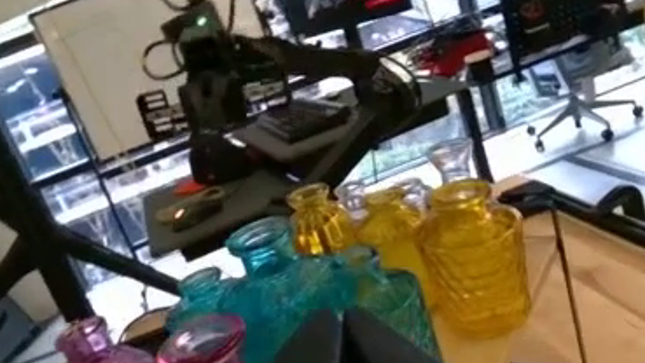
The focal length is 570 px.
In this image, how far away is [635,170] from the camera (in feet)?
9.90

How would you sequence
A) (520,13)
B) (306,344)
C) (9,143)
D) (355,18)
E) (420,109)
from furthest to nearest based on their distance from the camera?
(520,13)
(355,18)
(420,109)
(9,143)
(306,344)

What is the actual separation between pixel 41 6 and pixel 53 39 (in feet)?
0.82

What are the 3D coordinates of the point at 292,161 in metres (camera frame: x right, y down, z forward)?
(-0.068, -0.043, 1.280)

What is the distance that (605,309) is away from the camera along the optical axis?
61.9cm

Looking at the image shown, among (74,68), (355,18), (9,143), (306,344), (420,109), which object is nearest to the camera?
(306,344)

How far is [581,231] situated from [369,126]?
22.21 inches

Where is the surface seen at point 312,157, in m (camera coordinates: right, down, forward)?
(-0.025, -0.050, 1.279)

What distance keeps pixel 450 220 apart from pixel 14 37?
11.683ft

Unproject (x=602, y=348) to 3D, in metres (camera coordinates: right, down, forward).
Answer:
(0.275, 0.165, 0.564)

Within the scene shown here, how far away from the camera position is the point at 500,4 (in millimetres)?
2357

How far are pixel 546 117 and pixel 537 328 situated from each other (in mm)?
3467

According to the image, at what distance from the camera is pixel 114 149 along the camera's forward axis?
10.997ft

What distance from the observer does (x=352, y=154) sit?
49.86 inches

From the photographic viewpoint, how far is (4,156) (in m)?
0.73

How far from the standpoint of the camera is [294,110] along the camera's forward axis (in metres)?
1.51

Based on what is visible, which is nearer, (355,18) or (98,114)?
(355,18)

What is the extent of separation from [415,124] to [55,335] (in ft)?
10.12

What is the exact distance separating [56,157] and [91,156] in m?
0.23

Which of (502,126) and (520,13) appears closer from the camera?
(520,13)

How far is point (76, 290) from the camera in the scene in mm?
788

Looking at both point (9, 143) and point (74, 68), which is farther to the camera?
point (74, 68)

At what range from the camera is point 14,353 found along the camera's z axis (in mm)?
3336
